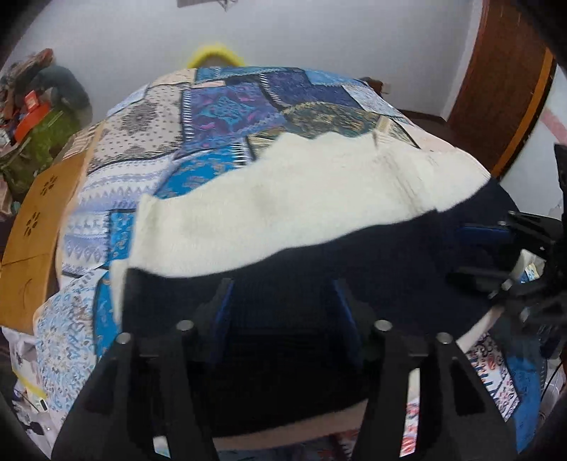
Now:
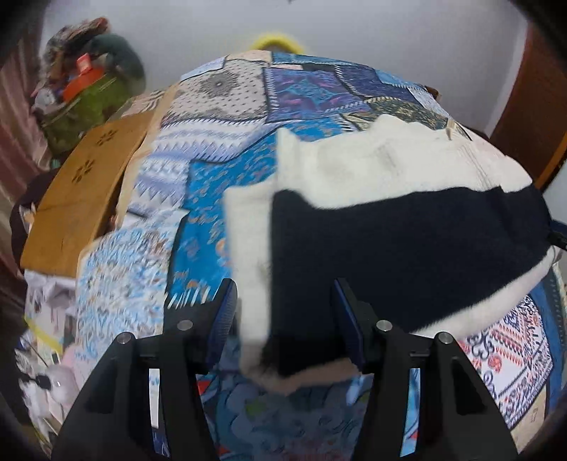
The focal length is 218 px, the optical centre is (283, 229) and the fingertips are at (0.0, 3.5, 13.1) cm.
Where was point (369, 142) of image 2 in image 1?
[247, 181]
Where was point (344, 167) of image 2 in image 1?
[208, 223]
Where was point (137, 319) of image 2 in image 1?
[80, 376]
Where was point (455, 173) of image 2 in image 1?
[361, 204]
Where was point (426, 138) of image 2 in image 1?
[331, 158]
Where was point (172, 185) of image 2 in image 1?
[95, 241]
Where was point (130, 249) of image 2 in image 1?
[63, 315]
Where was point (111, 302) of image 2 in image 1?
[59, 363]
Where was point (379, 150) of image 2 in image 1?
[254, 192]
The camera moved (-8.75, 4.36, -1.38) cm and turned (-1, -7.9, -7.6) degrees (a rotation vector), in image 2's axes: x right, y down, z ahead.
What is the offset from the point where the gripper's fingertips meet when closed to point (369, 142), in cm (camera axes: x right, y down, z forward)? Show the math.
In image 1: (247, 181)
Lens distortion: too large to triangulate
Depth by eye ≈ 20.0 cm
Right of the camera ≈ 8.8 cm
Down from the camera ≈ -9.0 cm
From the fingertips = (right, down, depth) - fingertips = (8.8, -9.0, 20.0) - (0.0, 3.5, 13.1) = (8.8, -12.5, 6.9) cm
Between the fingers? no
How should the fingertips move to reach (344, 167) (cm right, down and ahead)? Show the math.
In image 1: (208, 223)
Lens distortion: small
Corrected for the turn = (208, 223) rotated by (1, 7.9, 7.6) degrees = (242, 212)
Shift in x = 242 - 344 = -102 px
Pixels from centre = 242 - 283 = -41 px
Depth = (focal length × move right - pixels from centre × move ahead) / shift = (218 × (-8.75) - (-41) × (-1.38)) / (-102) = (-1907.5 - 56.58) / (-102) = -1964.08 / (-102) = 19.3 cm
Right of the camera ≈ 5.7 cm
Down from the camera ≈ -5.8 cm
From the fingertips = (right, down, depth) - fingertips = (5.7, -5.8, 19.3) - (0.0, 3.5, 13.1) = (5.7, -9.3, 6.2) cm
Between the fingers? no
